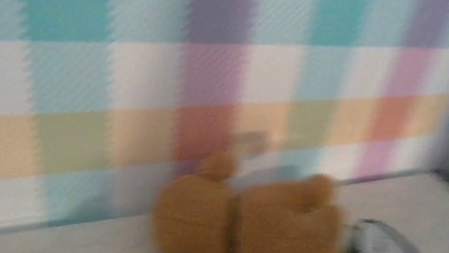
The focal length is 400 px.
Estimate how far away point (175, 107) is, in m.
0.520
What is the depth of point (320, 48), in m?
0.560
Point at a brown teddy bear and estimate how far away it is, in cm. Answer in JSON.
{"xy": [193, 208], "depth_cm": 46.6}
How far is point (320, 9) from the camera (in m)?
0.526
